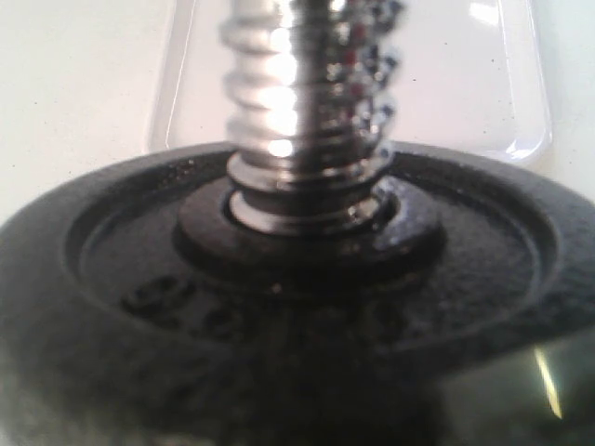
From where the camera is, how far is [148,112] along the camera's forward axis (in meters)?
0.362

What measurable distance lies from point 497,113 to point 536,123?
2.3 cm

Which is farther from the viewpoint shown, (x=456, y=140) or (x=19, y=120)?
(x=19, y=120)

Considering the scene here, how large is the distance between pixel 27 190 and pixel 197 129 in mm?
139

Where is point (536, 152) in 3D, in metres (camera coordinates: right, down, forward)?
(0.144, -0.030, 0.276)

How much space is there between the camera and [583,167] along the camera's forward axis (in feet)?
0.874

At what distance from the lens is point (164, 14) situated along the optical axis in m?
0.405

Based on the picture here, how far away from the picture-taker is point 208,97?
355 mm

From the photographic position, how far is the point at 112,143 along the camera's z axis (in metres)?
0.356

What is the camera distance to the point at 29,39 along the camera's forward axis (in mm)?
430

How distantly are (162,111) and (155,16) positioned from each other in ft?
0.349

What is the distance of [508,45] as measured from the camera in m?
0.316

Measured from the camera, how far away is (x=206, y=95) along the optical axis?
14.04 inches

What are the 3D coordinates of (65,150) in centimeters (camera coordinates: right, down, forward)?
(-18.1, -4.1, 36.3)

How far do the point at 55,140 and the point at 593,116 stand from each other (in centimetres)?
38.3

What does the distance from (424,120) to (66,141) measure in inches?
10.82

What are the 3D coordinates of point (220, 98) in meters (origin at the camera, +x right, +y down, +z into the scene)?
(-0.058, -0.079, 0.351)

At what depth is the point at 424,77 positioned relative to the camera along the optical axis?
32.0 centimetres

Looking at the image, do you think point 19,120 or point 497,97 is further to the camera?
point 19,120

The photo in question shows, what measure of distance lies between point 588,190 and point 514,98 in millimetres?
75
